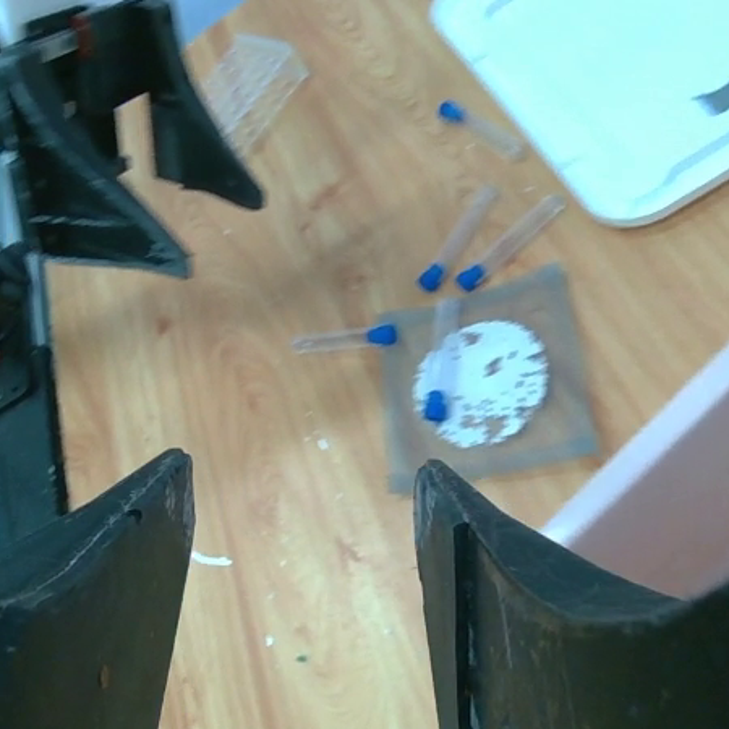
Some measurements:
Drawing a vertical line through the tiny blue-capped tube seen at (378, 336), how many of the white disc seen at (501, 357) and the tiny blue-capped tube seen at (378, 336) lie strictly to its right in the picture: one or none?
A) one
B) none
A
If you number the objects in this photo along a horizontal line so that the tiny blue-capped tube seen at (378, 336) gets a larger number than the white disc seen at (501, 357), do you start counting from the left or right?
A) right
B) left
A
